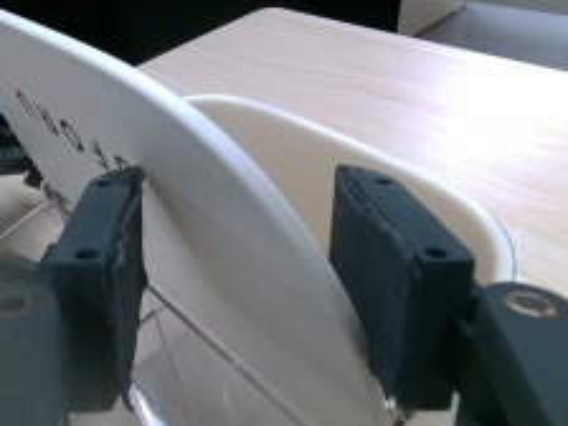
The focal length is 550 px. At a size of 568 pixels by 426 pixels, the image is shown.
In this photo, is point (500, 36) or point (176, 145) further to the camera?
point (500, 36)

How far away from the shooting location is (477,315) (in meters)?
0.08

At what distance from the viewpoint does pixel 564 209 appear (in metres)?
0.37

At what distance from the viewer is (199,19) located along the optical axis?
112.0 centimetres

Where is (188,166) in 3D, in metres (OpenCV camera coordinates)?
(-0.016, -0.008, 0.092)

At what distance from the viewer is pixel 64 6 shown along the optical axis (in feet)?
3.05

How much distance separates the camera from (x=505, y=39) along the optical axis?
1.63m

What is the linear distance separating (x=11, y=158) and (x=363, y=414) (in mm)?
351

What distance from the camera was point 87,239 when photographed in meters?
0.08

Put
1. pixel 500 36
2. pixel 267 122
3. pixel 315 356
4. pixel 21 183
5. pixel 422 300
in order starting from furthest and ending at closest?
pixel 500 36
pixel 21 183
pixel 267 122
pixel 315 356
pixel 422 300

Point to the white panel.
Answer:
(74,112)

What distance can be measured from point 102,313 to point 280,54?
1.792 ft

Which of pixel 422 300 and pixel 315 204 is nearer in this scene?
pixel 422 300

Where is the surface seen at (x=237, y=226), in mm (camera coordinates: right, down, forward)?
(-8, 2, 93)

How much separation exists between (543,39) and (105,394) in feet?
5.79

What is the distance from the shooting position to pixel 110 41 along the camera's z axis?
101.7 centimetres

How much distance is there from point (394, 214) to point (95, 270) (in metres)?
0.04

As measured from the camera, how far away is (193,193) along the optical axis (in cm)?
9.8
